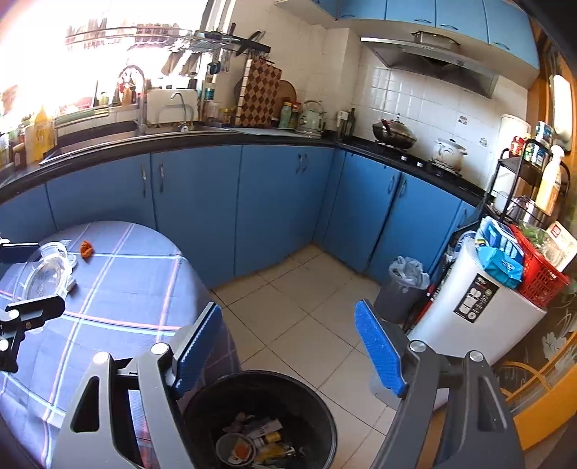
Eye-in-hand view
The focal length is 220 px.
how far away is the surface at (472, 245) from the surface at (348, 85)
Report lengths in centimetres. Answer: That's roughly 158 centimetres.
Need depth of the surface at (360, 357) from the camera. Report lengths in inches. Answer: 36 inches.
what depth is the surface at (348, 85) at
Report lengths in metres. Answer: Maybe 1.40 metres.
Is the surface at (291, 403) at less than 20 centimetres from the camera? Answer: no
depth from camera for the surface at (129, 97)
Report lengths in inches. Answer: About 27 inches from the camera.
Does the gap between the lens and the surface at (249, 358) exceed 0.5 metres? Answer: yes
